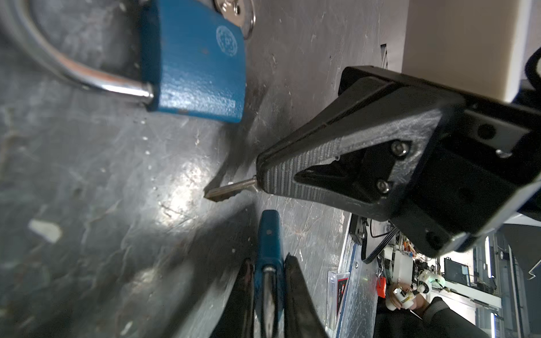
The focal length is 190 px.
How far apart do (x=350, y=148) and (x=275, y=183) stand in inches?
1.38

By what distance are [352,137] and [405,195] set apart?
0.050 meters

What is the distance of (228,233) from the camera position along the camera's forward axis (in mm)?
100

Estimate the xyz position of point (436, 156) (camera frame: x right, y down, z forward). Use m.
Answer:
(0.080, -0.006, 0.093)

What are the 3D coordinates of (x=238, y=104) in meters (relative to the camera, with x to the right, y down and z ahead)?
(-0.013, -0.025, 0.079)

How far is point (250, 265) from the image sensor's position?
0.280ft

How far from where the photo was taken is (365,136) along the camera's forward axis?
0.080 m

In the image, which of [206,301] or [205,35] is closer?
[205,35]

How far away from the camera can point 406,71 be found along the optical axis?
0.107 m

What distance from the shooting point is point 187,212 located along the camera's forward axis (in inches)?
3.18

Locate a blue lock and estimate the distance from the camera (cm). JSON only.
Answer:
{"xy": [268, 236], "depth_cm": 9.5}

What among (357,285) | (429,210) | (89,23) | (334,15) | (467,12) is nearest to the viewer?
(89,23)

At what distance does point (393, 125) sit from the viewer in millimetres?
78

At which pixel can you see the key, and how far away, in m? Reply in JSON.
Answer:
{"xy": [231, 189], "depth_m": 0.095}

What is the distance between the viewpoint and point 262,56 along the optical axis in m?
0.107

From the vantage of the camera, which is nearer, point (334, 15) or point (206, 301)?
point (206, 301)

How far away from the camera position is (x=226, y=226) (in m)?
0.098

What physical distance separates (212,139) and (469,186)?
114 millimetres

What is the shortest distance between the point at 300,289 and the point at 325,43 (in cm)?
18.7
